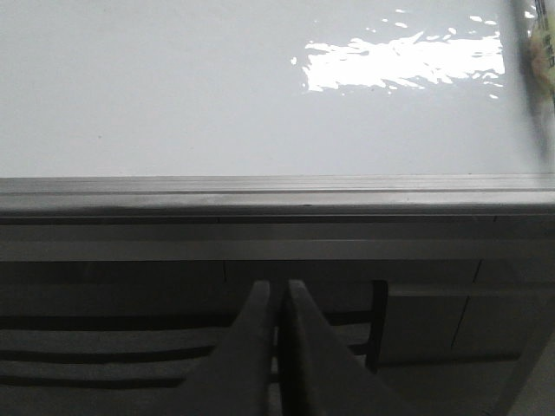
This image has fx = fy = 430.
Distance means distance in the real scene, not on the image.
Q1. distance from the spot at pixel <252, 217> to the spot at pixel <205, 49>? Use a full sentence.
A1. The 3D distance between the spot at pixel <252, 217> and the spot at pixel <205, 49> comes to 10.5 cm.

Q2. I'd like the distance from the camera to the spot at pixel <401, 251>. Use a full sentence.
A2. Looking through the camera, the spot at pixel <401, 251> is about 26.6 cm away.

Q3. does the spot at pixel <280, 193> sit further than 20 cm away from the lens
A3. Yep.

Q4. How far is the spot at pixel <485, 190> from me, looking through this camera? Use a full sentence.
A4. Measured from the camera, the spot at pixel <485, 190> is 23.4 cm away.

